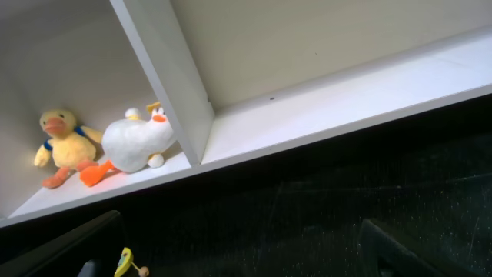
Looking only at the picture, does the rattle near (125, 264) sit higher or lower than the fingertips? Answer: The rattle near (125, 264) is lower in the picture.
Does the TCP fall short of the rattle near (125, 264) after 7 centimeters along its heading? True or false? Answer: true
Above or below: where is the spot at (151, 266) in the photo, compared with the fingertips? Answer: In the photo, the spot at (151, 266) is below the fingertips.
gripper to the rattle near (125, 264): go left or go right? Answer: Easy: left.
